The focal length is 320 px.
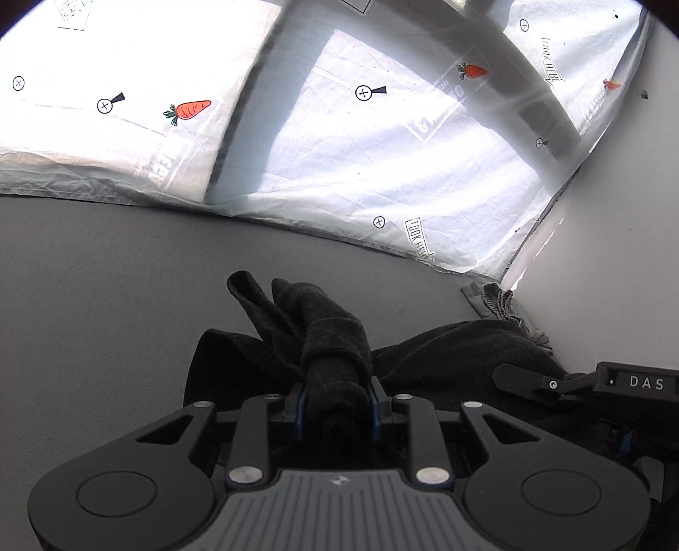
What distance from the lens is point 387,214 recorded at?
26.00 inches

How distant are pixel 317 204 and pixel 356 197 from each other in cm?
8.1

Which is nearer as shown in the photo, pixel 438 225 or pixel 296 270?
pixel 296 270

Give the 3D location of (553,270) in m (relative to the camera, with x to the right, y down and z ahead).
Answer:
(0.635, -0.114, 0.779)

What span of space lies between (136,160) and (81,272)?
227 millimetres

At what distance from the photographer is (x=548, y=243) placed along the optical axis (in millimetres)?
794

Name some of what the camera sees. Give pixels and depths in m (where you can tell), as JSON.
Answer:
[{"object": "grey table", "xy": [106, 297], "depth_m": 0.286}, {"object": "white printed sheet", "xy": [340, 148], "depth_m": 0.491}, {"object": "black knit garment", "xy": [446, 360]}, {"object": "white wall", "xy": [615, 233]}]

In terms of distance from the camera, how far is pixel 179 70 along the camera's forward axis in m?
0.310

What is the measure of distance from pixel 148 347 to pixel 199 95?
0.358 m

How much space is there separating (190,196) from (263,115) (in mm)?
179

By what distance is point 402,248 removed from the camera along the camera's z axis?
716 millimetres

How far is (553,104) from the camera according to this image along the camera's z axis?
49.6 centimetres

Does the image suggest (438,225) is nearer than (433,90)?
No

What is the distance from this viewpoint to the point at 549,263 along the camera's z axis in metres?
0.792

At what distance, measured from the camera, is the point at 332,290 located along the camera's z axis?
1.628ft

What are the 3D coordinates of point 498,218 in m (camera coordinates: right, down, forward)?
(0.423, -0.239, 0.739)

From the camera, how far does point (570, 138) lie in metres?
0.581

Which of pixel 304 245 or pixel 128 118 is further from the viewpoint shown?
pixel 304 245
